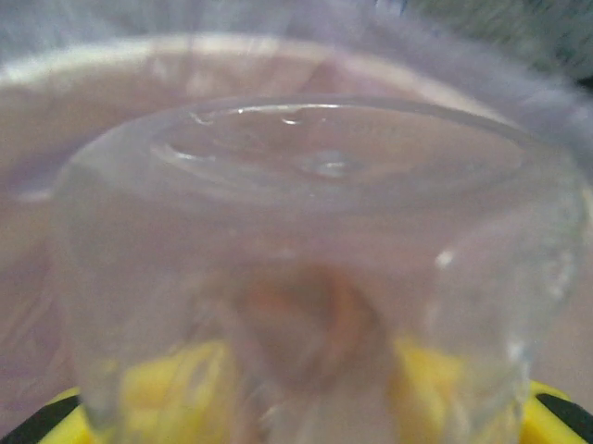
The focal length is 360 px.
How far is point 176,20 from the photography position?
1.349 feet

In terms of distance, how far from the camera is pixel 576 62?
0.644 metres

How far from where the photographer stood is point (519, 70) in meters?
0.573

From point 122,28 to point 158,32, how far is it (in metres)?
0.037

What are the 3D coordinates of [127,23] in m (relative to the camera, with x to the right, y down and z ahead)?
(-0.190, -0.218, 0.394)

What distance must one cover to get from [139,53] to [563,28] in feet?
2.338

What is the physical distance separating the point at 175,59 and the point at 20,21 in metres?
0.149

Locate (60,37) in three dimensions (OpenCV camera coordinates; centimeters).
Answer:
(-24.7, -19.0, 36.9)

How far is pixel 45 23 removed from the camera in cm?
36.9

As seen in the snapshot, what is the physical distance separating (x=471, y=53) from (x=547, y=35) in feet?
0.787

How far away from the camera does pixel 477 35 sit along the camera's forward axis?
0.563m

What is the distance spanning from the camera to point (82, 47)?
37.2 cm

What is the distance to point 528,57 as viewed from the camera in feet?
1.924

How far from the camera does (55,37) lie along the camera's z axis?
0.367 m

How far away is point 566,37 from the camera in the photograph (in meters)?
0.644

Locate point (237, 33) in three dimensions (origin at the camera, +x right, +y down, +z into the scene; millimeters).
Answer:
(-75, -225, 429)
